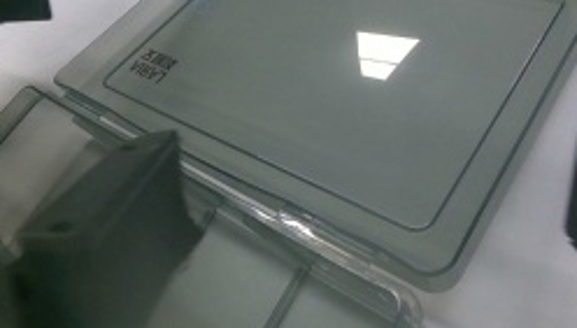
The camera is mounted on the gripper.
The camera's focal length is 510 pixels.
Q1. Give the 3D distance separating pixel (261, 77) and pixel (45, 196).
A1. A straight line from pixel (261, 77) to pixel (45, 196) would be 11.8 cm long.

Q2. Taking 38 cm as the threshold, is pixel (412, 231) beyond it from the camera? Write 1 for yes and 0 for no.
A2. 0

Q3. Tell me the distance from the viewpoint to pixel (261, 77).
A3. Pixel (261, 77) is at a depth of 22.3 cm.

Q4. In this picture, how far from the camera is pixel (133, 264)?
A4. The distance between the lens and pixel (133, 264) is 7.8 cm.

